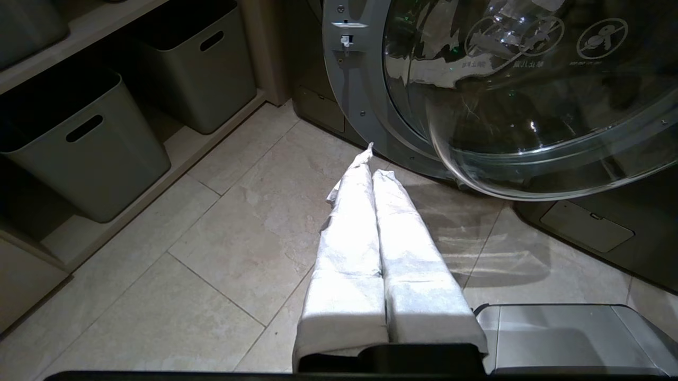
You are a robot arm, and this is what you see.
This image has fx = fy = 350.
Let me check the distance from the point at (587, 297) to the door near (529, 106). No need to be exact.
588 mm
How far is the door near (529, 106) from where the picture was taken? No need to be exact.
532 mm
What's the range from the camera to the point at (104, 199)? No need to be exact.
876 mm
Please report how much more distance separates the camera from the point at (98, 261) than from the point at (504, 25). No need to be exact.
486 mm
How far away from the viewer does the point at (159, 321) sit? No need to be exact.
837 mm
